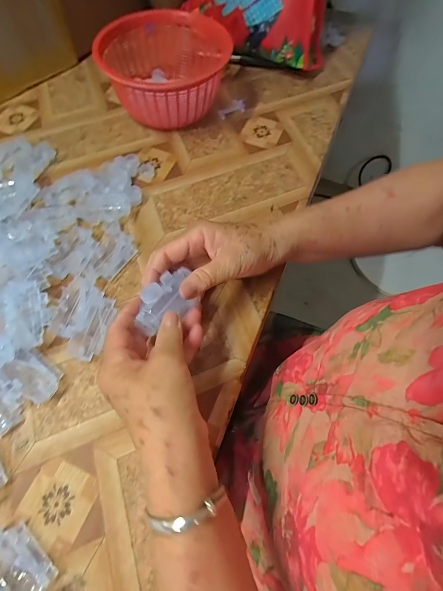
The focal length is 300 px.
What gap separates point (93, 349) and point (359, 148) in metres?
1.596

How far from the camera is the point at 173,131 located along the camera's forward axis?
19.31 inches

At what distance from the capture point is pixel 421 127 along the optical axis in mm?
1423

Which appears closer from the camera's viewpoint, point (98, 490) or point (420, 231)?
point (98, 490)

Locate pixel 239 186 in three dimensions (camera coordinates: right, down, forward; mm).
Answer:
(24, -149, 439)

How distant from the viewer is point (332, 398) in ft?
0.835

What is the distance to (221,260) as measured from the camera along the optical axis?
277mm

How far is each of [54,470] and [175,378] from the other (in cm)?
16.2

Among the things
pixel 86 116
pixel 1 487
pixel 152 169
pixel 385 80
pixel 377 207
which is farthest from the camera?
pixel 385 80

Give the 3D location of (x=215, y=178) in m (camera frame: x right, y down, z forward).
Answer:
(-0.010, -0.163, 0.444)

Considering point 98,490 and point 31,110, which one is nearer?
point 98,490

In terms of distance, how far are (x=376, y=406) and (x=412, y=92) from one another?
1494 millimetres

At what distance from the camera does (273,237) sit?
303 mm

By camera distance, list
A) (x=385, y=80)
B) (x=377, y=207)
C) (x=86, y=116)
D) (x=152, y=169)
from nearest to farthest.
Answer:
(x=377, y=207), (x=152, y=169), (x=86, y=116), (x=385, y=80)

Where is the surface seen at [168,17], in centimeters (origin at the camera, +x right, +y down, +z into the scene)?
(-8.6, -43.3, 50.8)

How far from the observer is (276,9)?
540 millimetres

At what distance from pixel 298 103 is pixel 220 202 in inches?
10.76

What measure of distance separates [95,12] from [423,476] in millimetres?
950

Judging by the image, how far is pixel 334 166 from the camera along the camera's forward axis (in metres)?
1.613

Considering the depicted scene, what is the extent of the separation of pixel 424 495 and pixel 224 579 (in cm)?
12.0

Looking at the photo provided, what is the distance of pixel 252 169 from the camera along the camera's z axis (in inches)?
18.03

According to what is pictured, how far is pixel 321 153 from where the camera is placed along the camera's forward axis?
0.481 m

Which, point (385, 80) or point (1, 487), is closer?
point (1, 487)
